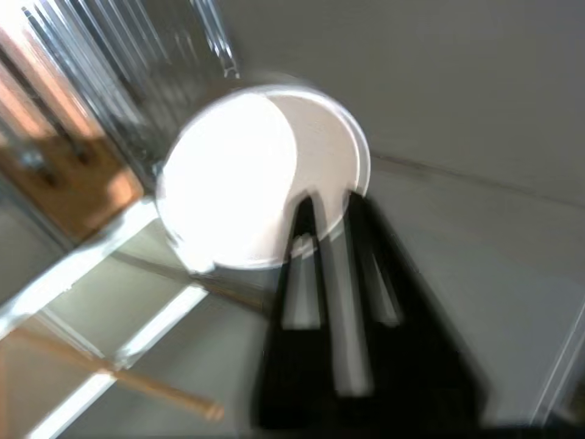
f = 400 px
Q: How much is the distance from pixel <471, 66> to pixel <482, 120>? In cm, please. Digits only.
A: 3.6
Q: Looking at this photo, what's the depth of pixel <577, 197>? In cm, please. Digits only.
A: 23.7
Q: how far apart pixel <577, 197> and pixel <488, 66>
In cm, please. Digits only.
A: 9.8
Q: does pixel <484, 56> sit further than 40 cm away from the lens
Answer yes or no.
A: No
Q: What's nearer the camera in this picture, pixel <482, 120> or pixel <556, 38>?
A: pixel <556, 38>
